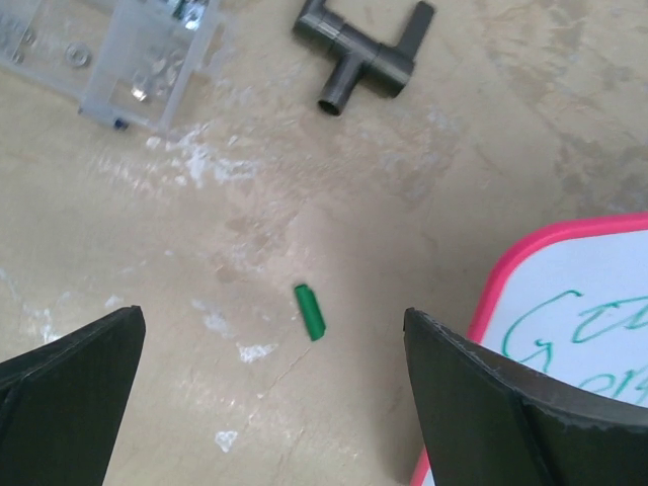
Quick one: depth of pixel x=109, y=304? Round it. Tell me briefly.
Pixel x=109, y=304 sits about 30 centimetres away.
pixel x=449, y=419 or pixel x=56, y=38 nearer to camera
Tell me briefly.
Pixel x=449, y=419 is nearer.
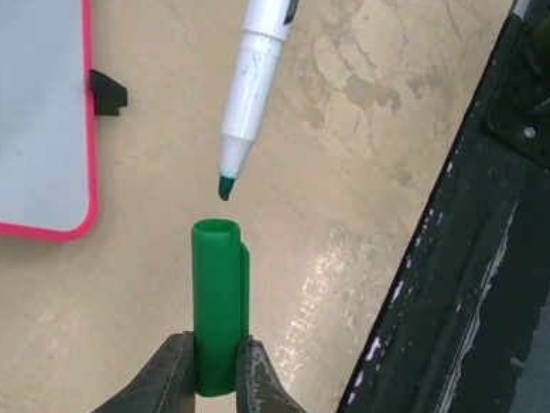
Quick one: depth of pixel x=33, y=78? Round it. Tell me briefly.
Pixel x=33, y=78 sits about 34 centimetres away.
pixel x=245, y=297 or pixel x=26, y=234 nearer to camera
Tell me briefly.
Pixel x=245, y=297 is nearer.
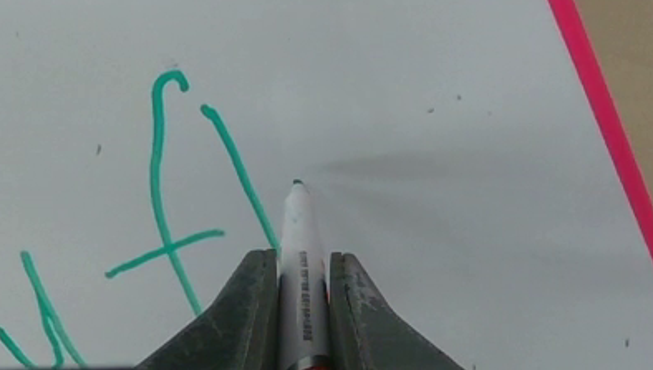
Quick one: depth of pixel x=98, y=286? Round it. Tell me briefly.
Pixel x=98, y=286 sits about 21 centimetres away.
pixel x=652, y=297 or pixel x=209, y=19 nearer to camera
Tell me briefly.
Pixel x=209, y=19 is nearer.
